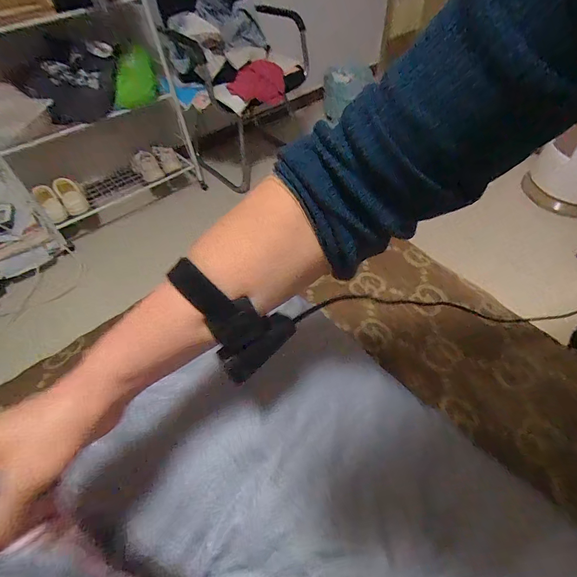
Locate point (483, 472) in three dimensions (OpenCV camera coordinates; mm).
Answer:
(254, 241, 448)

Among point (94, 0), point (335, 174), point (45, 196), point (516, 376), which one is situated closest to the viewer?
point (335, 174)

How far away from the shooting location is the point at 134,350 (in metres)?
0.227

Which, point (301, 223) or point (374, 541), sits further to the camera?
point (374, 541)

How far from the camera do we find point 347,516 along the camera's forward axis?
1.235ft

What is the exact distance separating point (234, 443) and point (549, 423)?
0.481m

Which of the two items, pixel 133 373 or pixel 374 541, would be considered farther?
pixel 374 541

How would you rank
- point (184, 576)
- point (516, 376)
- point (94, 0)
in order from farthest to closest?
1. point (94, 0)
2. point (516, 376)
3. point (184, 576)

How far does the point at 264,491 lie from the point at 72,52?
1367mm

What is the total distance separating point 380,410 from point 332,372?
0.082 meters

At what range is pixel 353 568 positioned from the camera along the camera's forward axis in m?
0.350

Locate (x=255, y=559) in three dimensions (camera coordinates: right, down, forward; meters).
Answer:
(-0.034, 0.279, 0.353)

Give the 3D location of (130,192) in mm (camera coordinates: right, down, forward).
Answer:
(-732, -442, 1584)

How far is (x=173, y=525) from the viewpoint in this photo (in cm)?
35.9

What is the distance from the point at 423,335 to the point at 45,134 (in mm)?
1370

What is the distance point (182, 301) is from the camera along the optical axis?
0.760ft

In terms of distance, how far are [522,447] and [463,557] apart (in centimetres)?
20.5

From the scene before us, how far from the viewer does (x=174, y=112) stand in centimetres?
147.1

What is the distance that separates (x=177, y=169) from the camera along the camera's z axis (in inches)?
66.10

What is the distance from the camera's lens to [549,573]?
36.4 centimetres

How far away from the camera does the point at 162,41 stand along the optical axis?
1307 mm

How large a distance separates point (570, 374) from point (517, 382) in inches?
3.68
